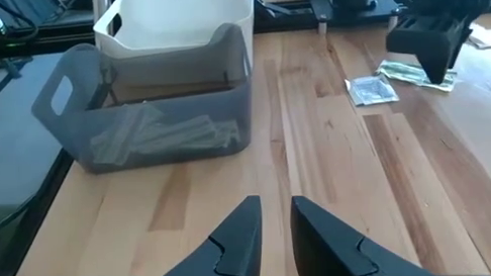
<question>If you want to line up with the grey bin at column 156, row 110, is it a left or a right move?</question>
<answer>Should be left.</answer>
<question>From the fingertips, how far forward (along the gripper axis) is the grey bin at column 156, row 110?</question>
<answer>That'd be 183 mm.</answer>
